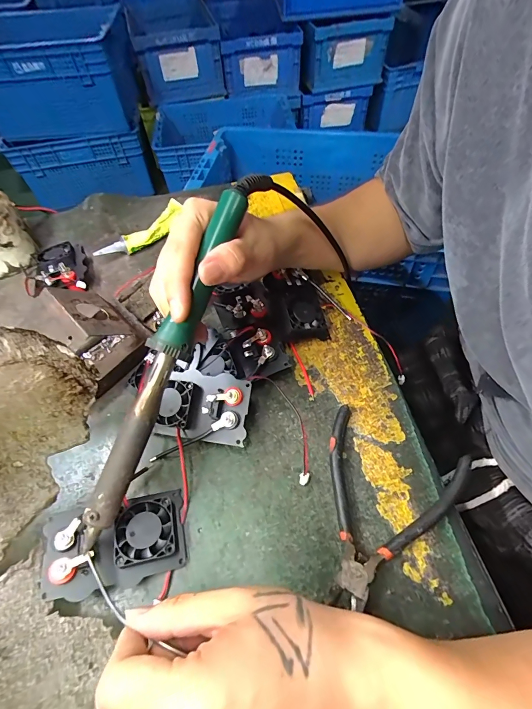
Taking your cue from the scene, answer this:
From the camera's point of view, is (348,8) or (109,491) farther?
(348,8)

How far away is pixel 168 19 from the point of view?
4.542 feet

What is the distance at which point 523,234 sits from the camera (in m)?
0.24

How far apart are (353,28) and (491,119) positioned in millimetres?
1704

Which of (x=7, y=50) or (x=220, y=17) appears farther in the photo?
(x=220, y=17)

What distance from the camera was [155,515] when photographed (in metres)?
0.26

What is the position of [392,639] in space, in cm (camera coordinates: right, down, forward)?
(6.3, 14.3, 17.7)

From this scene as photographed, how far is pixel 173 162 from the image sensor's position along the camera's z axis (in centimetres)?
137.2

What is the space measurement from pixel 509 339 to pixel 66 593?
0.37 metres

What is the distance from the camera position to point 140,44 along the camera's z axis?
131.6 centimetres

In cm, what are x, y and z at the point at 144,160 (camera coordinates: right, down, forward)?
(-53.6, -85.7, 155.6)

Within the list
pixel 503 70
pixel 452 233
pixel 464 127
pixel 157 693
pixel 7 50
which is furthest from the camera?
pixel 7 50

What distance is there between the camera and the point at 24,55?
3.762 feet

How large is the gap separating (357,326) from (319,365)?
62 mm

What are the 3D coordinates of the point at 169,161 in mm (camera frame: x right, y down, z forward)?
(-371, -746, 1360)

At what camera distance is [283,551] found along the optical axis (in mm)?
257

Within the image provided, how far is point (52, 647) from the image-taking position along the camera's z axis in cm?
20.7

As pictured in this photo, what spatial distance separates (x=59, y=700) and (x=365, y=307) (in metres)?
0.68

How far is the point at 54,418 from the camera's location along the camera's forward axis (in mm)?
245

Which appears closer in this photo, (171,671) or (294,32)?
(171,671)

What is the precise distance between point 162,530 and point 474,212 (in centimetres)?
34.8

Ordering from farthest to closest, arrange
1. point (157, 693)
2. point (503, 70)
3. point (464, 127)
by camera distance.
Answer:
point (464, 127)
point (503, 70)
point (157, 693)

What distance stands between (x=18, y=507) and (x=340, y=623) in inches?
8.85
